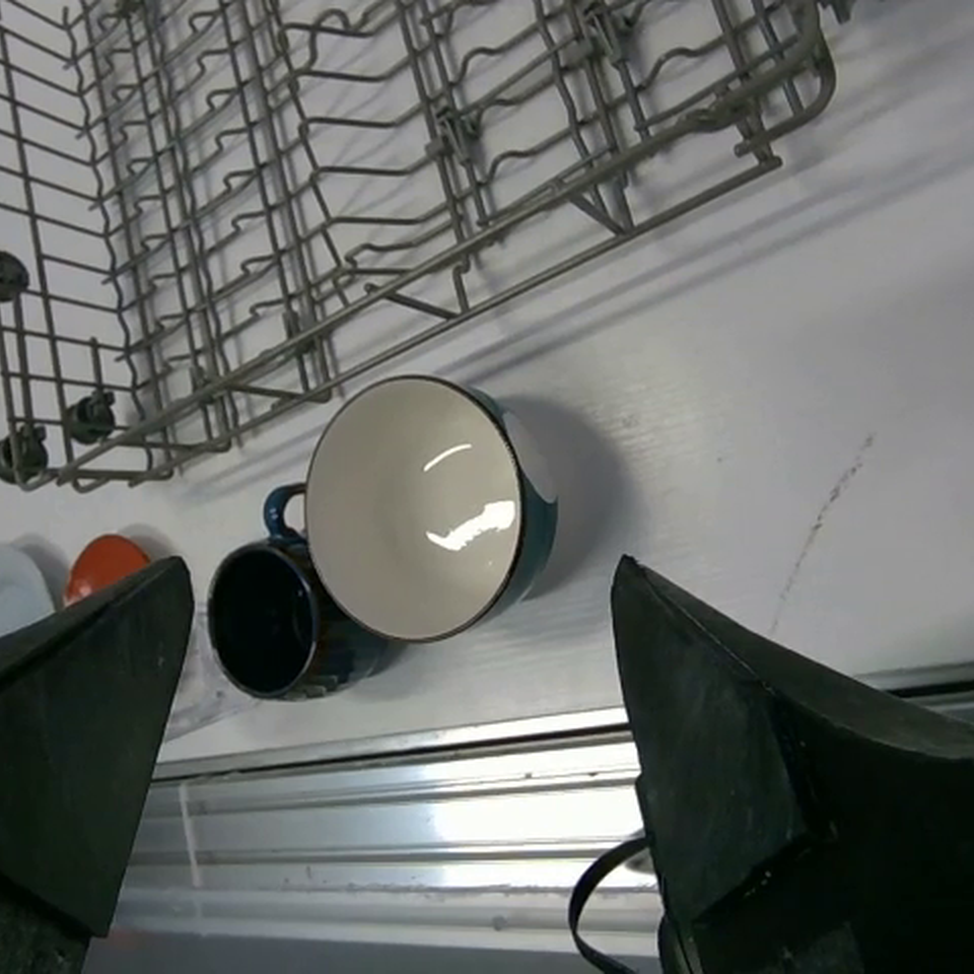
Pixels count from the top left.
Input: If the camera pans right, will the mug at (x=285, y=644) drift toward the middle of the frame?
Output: no
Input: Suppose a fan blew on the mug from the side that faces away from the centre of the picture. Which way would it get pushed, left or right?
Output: right
